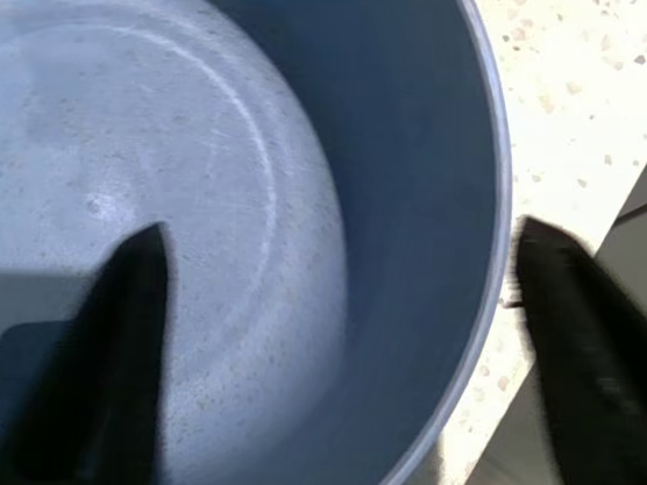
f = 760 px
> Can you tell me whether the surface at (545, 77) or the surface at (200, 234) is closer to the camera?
The surface at (200, 234)
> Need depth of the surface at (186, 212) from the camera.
About 149 millimeters
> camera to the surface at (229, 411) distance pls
About 144 millimeters
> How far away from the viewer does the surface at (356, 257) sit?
About 146 millimeters
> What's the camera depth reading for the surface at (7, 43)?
About 145 millimeters
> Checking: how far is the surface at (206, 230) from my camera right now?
About 149 millimeters
